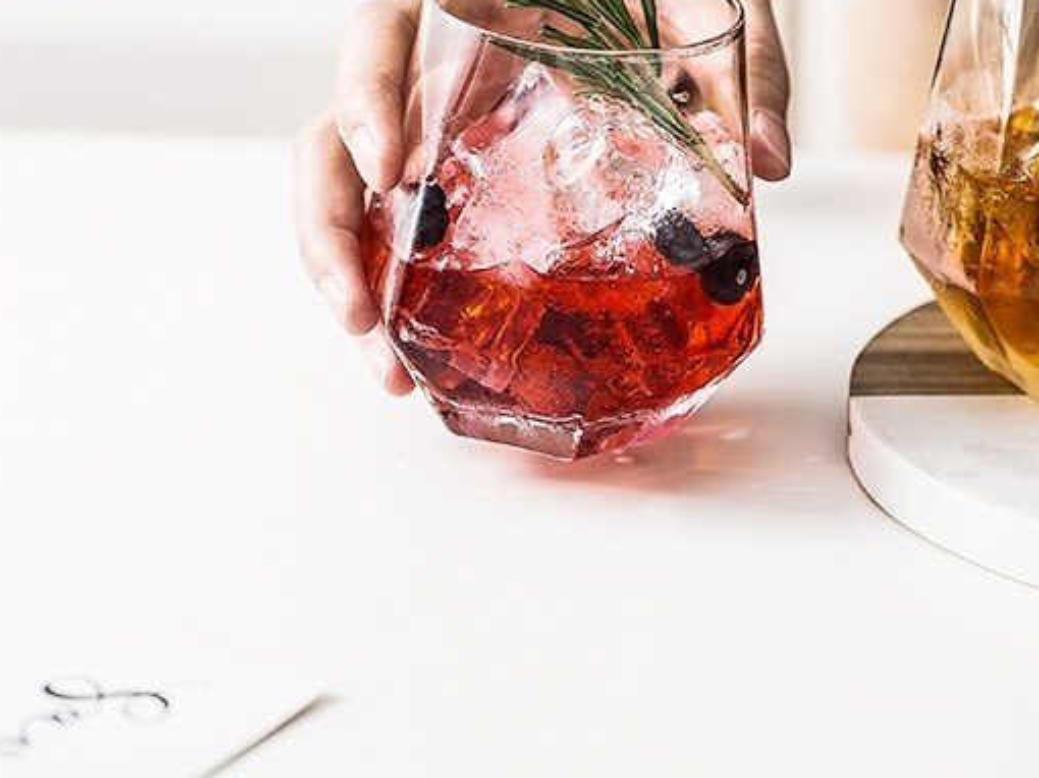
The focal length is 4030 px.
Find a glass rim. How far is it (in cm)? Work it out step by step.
Pixel: (597, 53)
Endpoints: (422, 1), (744, 17)
Apparent size = sqrt((744 - 422)^2 + (17 - 1)^2) = 322 px
Real size: about 6.6 cm
Depth = focal length * real size / apparent size = 4030 * 6.6 / 322 = 82.6 cm
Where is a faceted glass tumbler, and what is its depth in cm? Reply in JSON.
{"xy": [569, 216], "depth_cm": 82.2}
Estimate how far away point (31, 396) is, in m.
0.89
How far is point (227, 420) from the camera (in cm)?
88.2
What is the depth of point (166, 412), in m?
0.89
